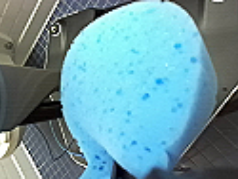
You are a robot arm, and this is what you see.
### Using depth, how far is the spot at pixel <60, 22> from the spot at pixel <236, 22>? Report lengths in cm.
Roughly 55.7 centimeters in a straight line.

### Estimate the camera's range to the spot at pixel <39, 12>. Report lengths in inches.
The depth is 42.3 inches.

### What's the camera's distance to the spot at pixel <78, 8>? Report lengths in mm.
About 933 millimeters.

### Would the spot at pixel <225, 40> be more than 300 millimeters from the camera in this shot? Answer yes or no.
yes

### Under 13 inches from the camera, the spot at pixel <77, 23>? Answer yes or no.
no

